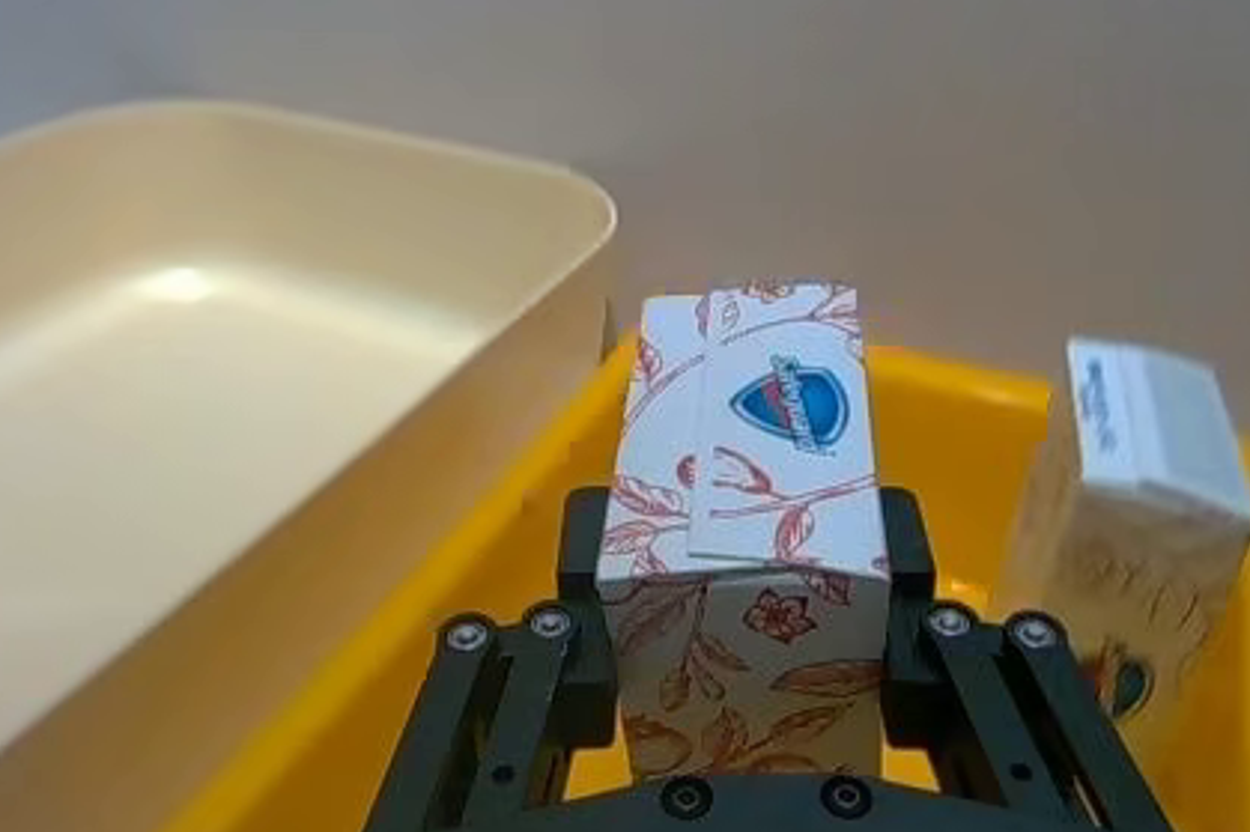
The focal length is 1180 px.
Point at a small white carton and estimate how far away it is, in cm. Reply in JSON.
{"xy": [741, 553], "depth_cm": 14.6}
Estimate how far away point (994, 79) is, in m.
0.364
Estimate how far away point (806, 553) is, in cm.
14.5
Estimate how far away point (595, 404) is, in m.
0.313
